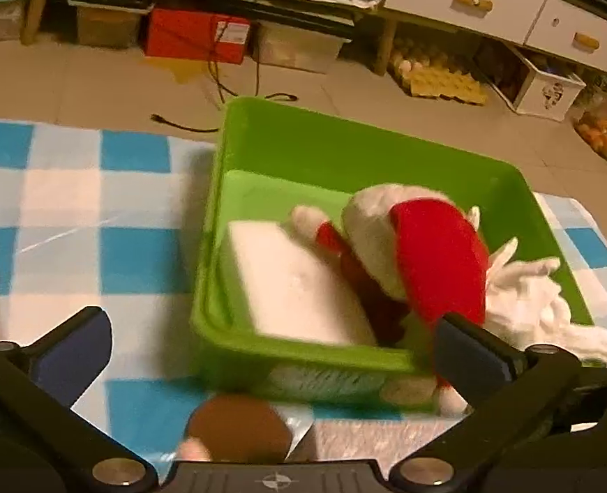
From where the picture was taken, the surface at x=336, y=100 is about 1178 mm away.
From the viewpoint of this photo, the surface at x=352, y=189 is 426 mm away.
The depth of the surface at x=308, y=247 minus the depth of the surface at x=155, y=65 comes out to -740 mm.
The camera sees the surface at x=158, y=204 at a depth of 360 mm.
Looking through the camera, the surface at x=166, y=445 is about 250 mm away.
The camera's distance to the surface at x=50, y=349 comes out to 104 mm.
